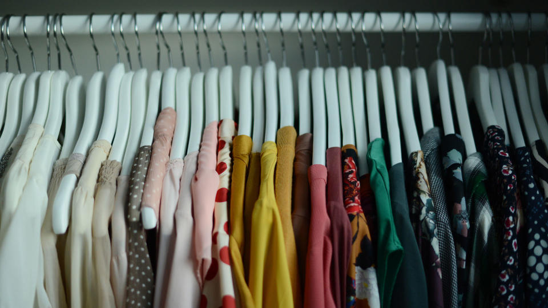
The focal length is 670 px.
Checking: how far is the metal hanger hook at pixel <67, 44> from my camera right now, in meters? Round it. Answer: 0.88 m
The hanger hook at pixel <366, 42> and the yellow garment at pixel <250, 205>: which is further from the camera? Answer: the hanger hook
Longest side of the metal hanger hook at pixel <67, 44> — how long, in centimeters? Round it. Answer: 8 cm
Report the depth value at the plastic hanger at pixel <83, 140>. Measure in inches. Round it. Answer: 32 in
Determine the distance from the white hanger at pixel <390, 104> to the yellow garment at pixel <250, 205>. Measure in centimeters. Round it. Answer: 23 cm
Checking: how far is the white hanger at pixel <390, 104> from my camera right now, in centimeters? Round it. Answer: 84 cm
